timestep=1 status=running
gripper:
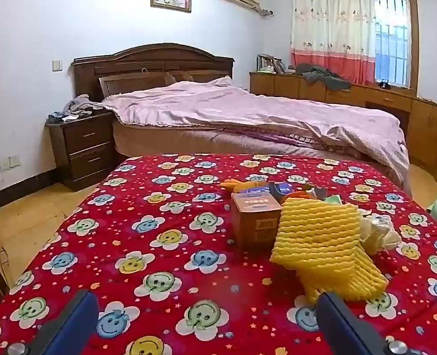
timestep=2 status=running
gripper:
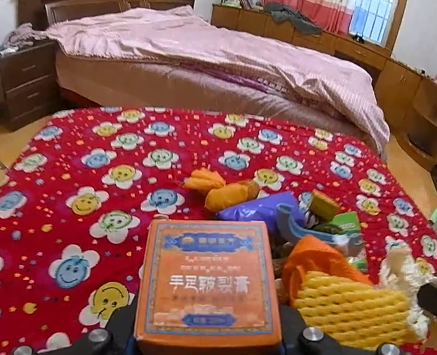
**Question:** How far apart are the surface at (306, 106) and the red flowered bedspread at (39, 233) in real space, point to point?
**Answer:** 3.0 feet.

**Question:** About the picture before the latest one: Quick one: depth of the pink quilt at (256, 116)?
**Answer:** 4.4 feet.

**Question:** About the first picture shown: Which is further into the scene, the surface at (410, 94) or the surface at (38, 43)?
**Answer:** The surface at (410, 94).

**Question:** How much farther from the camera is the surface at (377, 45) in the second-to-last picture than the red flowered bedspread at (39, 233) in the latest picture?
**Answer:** 8.9 feet.

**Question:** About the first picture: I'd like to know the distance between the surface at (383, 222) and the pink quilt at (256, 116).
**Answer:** 3.8 feet.

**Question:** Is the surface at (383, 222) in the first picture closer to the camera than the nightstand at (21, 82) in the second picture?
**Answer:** Yes.

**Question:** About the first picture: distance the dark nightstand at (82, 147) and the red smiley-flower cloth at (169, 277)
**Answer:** 5.8 feet.

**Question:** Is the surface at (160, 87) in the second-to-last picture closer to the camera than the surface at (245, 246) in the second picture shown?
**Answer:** No.

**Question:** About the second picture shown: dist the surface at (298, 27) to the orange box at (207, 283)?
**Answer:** 11.2 feet.

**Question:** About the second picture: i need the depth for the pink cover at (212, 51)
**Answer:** 3.7 feet.

